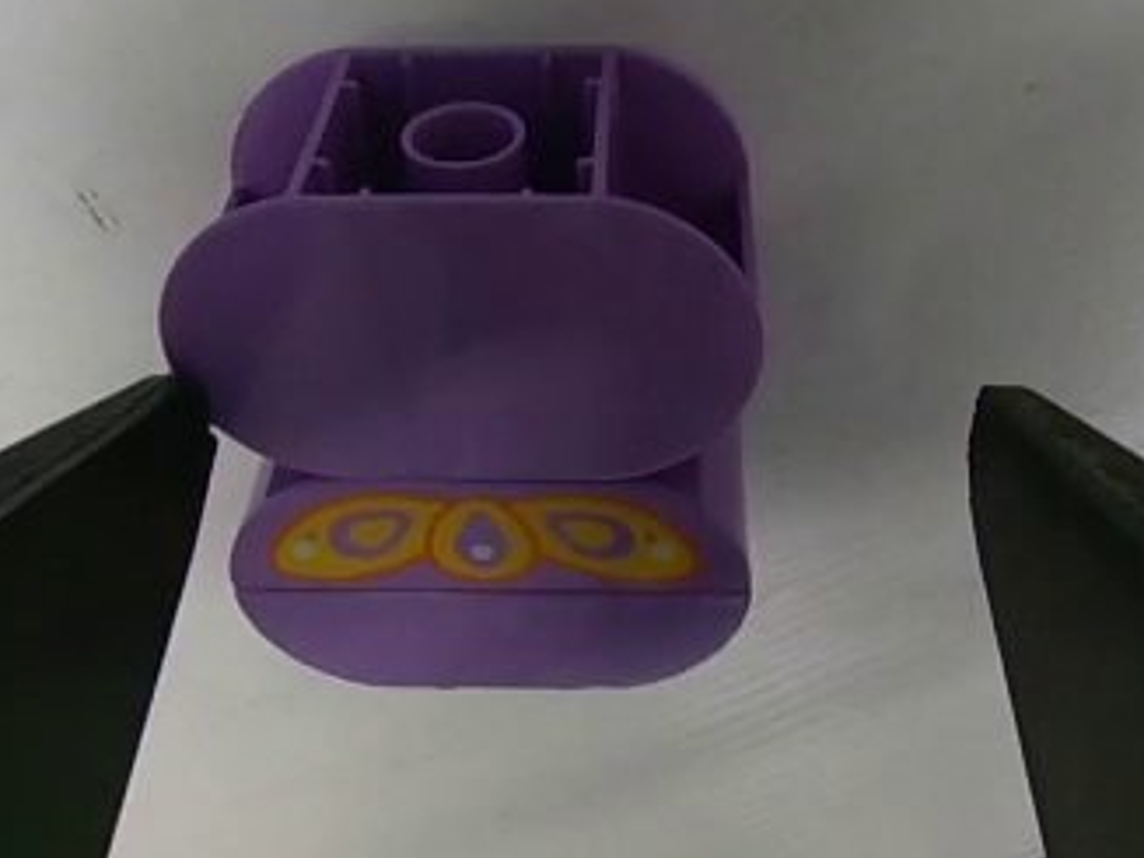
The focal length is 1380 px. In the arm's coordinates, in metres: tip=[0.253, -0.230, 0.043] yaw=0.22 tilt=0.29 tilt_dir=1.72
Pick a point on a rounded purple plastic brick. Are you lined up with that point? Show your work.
Rounded purple plastic brick: at (467, 369)
Spot straight below the gripper: (581, 413)
Offset right in the picture ≈ -0.012 m
Offset up in the picture ≈ 0.008 m
Picture right, in the arm's axes = (cos(yaw), sin(yaw)) = (cos(0.22), sin(0.22)) = (0.976, 0.218)
Picture up, in the arm's axes = (-sin(yaw), cos(yaw)) = (-0.218, 0.976)
Move = offset right * picture right + offset up * picture up = -0.012 * (0.976, 0.218) + 0.008 * (-0.218, 0.976) = (-0.013, 0.005) m
Goal = tip + move = (0.253, -0.230) + (-0.013, 0.005) = (0.240, -0.225) m
Length of the move = sqrt((-0.013)^2 + 0.005^2) = 0.014 m
Lined up (within 0.02 m)? 0.014 < 0.02, so yes
